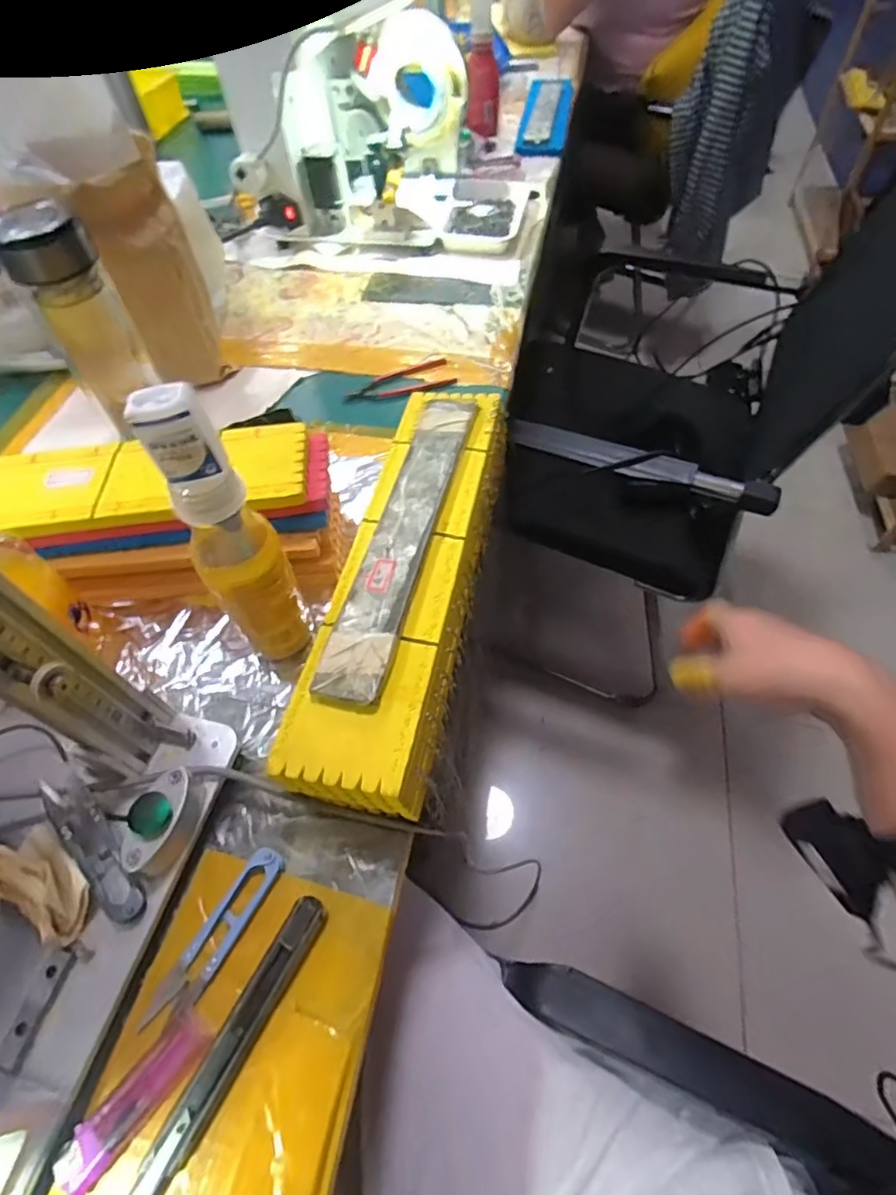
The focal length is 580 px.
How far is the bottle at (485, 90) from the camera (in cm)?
100.6
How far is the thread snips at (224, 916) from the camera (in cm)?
32.3
